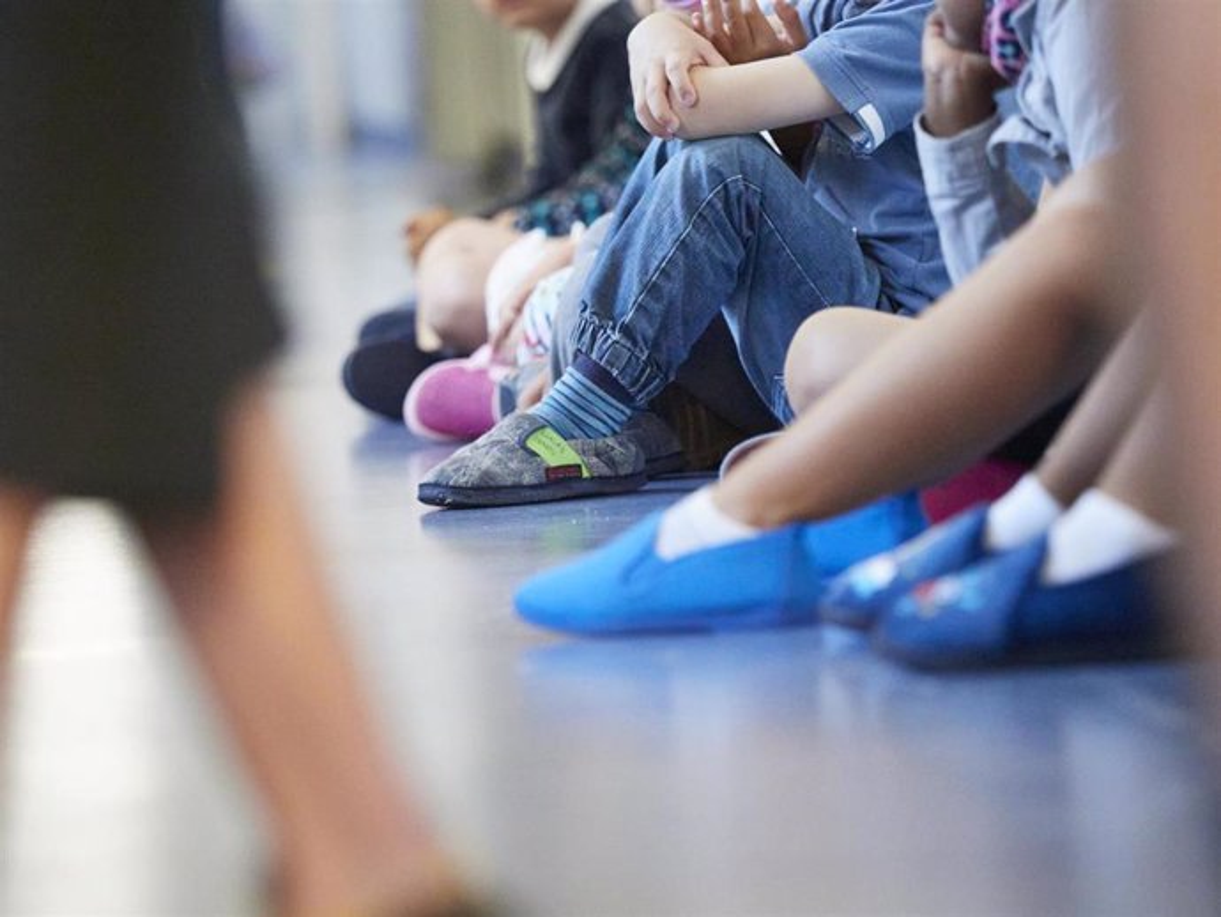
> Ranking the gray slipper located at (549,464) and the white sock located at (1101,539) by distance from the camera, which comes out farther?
gray slipper
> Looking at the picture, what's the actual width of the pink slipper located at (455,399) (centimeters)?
6.8
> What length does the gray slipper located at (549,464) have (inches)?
7.1
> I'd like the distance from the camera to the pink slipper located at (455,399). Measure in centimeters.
247.4
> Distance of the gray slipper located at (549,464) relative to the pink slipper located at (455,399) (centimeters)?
37.8
